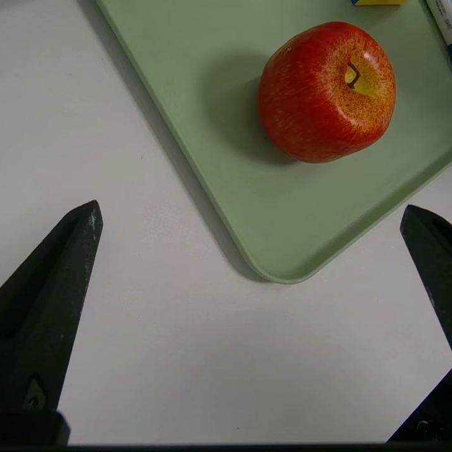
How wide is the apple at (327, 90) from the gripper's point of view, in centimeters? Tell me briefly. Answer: The real-world width of the apple at (327, 90) is close to 8.1 centimeters.
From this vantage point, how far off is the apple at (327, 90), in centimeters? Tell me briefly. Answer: The camera is separated from the apple at (327, 90) by 21.2 centimeters.
